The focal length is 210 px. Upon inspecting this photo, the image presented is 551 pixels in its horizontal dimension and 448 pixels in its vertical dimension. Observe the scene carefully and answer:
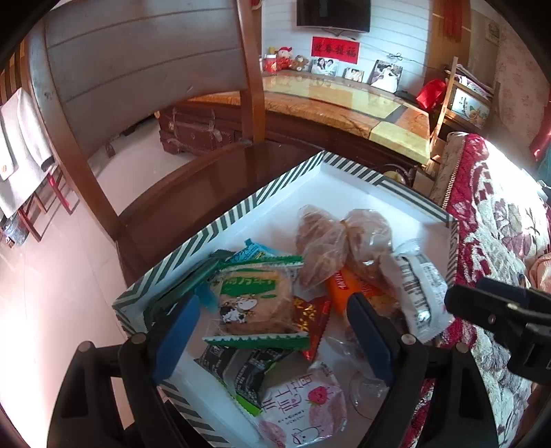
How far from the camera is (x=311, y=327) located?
0.138 meters

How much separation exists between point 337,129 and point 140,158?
142.8 cm

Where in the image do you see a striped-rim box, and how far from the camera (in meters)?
(193, 241), 0.181 meters

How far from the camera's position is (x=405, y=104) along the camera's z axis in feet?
2.651

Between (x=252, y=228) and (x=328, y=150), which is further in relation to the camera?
(x=328, y=150)

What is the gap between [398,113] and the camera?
2.038ft

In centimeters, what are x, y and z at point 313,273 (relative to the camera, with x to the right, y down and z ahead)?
(3.1, 2.7, 15.5)

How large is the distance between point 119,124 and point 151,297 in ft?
0.724

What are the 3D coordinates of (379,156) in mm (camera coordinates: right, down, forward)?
(283, -215, 482)

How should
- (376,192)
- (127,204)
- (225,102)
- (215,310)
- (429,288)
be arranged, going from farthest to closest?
(127,204)
(225,102)
(376,192)
(215,310)
(429,288)

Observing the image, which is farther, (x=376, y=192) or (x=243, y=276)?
(x=376, y=192)

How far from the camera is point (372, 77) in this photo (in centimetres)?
131.3

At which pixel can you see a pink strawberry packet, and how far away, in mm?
(303, 407), 105 mm

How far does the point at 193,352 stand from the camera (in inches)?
5.70

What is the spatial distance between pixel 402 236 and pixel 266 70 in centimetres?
148.3

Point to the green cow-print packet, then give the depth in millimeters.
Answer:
[251,300], 121 millimeters

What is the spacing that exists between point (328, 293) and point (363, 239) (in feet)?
0.181

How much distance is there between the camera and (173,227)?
0.798ft

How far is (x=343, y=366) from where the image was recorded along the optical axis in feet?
0.440

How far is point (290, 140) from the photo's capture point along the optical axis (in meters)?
0.634
